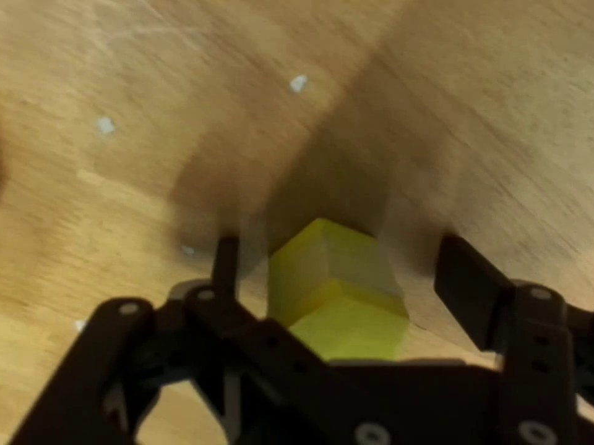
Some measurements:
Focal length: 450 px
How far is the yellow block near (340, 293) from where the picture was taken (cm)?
Close to 12.2 cm.
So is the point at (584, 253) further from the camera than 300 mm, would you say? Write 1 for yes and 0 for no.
0
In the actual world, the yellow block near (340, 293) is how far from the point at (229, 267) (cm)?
3.4 cm
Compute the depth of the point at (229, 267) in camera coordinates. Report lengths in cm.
13.5 cm from the camera.
